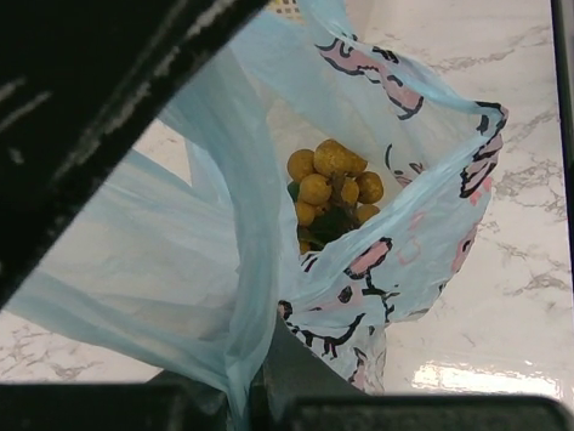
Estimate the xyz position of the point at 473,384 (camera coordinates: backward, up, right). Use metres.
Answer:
(-0.376, -0.133, 0.147)

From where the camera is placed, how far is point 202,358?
0.091 meters

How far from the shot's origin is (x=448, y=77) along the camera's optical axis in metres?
0.538

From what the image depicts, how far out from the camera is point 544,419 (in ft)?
0.109

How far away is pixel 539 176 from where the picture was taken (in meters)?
0.460

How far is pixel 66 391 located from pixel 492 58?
1.936 feet

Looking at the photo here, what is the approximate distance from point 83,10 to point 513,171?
1.599ft

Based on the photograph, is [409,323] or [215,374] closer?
[215,374]

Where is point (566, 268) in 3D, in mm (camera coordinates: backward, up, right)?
(-412, -45, 235)

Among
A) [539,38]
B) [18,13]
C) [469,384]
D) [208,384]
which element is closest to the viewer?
[18,13]

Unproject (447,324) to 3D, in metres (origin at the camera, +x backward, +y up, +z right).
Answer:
(-0.403, -0.092, 0.134)

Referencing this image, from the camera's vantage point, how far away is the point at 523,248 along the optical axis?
1.401 feet

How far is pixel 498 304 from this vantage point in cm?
40.6

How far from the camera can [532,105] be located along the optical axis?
502 millimetres

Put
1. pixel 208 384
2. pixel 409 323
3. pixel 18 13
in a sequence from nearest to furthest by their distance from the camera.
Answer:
pixel 18 13
pixel 208 384
pixel 409 323

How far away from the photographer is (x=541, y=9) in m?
0.566

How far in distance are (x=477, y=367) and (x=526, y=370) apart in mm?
35

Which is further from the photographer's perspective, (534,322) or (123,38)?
(534,322)

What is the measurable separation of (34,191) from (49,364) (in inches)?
18.50

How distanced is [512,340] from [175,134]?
40.6cm

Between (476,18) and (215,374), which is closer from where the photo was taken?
(215,374)

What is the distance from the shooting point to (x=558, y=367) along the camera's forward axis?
0.374 m

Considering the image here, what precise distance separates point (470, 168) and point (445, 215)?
2.0 centimetres
